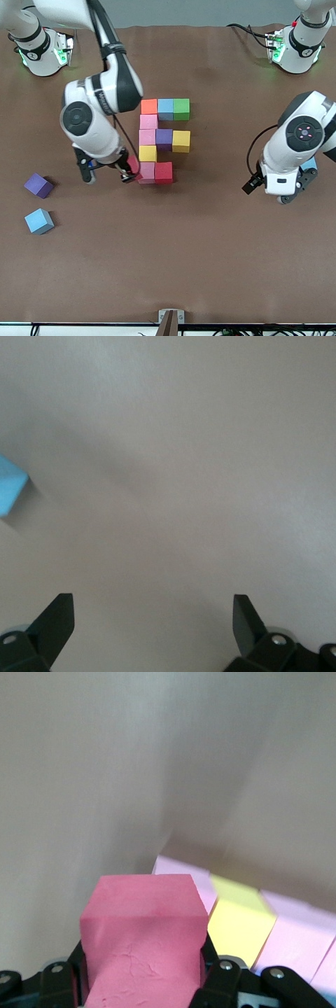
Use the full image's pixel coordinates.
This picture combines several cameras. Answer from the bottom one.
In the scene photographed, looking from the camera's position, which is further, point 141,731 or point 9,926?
point 9,926

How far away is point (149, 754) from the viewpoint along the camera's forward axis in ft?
0.908

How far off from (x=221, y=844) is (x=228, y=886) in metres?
0.047

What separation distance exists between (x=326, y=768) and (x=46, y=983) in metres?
0.307

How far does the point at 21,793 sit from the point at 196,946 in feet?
0.835

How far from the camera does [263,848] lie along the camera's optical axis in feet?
1.000

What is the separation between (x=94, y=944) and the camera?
121mm

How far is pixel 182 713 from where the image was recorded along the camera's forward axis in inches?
10.51

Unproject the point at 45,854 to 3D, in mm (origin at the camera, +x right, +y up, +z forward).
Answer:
(-139, -16, 306)

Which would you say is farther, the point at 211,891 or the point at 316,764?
the point at 316,764

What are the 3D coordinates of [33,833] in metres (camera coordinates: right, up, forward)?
(-0.150, 0.007, 0.299)

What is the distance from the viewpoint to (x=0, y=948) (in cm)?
34.0

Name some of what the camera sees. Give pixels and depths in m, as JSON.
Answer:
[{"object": "held block", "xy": [146, 935], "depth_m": 0.122}]

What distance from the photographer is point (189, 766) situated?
280mm

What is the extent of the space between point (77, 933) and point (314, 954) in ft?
0.878

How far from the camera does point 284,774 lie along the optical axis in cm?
28.3

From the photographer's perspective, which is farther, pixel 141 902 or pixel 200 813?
pixel 200 813

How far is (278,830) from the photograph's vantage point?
0.981 ft
